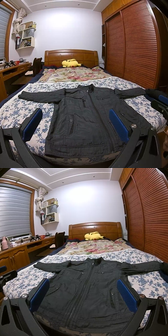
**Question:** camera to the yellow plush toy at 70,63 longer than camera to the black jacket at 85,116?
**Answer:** Yep.

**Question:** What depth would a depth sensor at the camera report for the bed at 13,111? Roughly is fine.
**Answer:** 14 in.

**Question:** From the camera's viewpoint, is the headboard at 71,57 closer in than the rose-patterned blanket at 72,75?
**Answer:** Nope.

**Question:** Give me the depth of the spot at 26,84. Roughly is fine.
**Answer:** 31 in.

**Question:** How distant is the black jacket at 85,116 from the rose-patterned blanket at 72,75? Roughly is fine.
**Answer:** 41 in.

